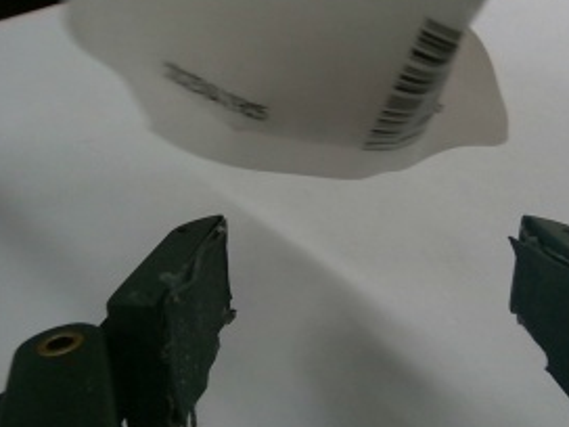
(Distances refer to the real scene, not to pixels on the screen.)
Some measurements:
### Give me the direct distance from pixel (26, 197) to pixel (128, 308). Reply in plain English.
139 mm

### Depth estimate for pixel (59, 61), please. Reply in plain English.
About 259 mm.

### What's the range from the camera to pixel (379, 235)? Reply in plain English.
I'd estimate 166 mm.

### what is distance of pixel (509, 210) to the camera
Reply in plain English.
Somewhere near 172 mm.

